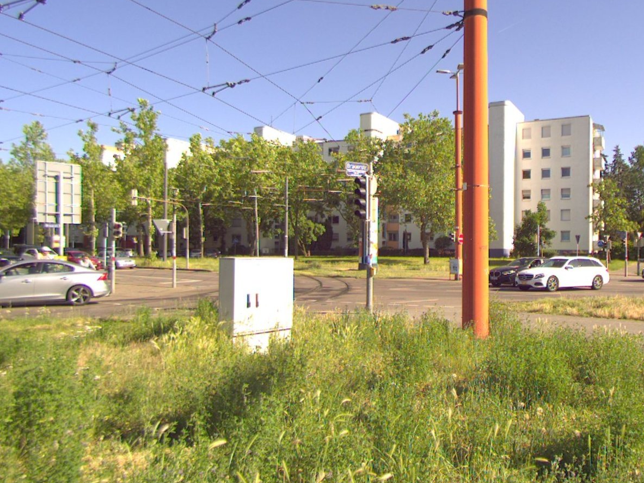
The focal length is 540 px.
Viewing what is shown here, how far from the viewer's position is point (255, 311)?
8119mm

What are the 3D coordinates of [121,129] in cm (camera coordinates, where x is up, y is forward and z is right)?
(901, 4757, -1663)

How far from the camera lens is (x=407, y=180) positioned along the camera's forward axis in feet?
174

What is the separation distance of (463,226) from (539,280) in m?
15.1

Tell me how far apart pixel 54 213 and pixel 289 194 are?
114ft

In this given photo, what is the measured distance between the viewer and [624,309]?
40.1 ft

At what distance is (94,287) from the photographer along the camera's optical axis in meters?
18.1

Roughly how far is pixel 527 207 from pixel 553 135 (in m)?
15.3

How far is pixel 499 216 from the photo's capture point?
229 feet

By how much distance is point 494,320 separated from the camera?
8.90 metres

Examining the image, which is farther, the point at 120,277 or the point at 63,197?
the point at 63,197

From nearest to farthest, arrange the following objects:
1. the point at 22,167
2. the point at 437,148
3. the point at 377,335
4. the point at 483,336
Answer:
the point at 483,336
the point at 377,335
the point at 437,148
the point at 22,167

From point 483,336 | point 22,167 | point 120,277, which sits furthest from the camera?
point 22,167

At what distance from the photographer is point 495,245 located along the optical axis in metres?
70.0

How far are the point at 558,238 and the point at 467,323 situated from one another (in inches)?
2666

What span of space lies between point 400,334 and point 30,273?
535 inches

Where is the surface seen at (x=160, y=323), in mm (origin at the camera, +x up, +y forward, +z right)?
(-1300, 9161, -2612)

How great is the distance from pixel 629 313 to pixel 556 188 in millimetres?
63068

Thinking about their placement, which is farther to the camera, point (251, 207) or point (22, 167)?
point (251, 207)

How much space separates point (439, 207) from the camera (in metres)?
57.6

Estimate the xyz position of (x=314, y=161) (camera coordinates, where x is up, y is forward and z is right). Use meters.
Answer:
(9.63, 67.92, -0.78)

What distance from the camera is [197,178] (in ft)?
204

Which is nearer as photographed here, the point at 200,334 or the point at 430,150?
the point at 200,334
